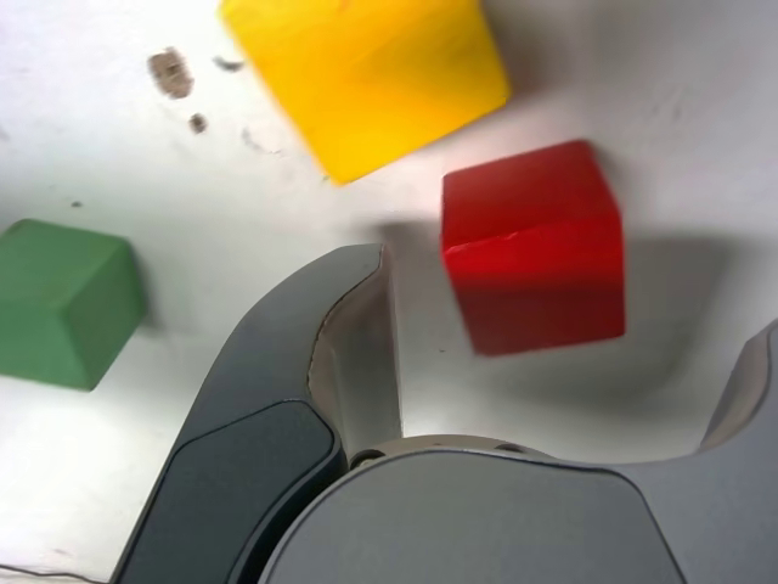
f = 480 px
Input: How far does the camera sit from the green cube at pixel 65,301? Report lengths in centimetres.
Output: 14.7 centimetres
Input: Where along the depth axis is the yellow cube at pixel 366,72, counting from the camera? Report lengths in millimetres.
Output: 86 millimetres
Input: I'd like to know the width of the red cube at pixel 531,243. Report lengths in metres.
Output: 0.040 metres
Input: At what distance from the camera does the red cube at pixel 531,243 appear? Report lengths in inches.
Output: 4.3 inches
